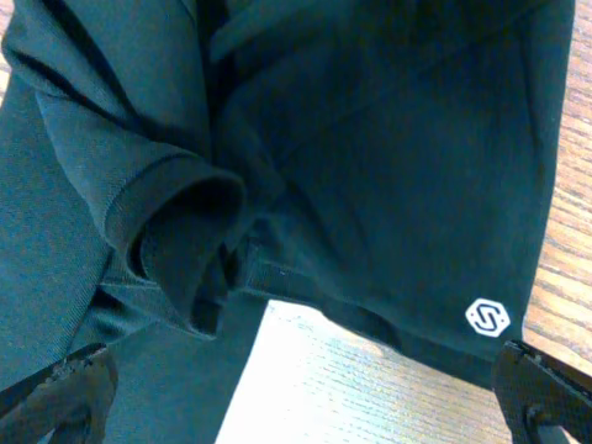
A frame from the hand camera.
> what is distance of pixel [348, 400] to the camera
Roughly 201 mm.
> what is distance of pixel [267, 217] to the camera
Roughly 174 mm.
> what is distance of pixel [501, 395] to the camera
Roughly 91 mm.
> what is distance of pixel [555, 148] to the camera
Roughly 184 mm.
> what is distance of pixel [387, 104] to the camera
Roughly 176 mm.
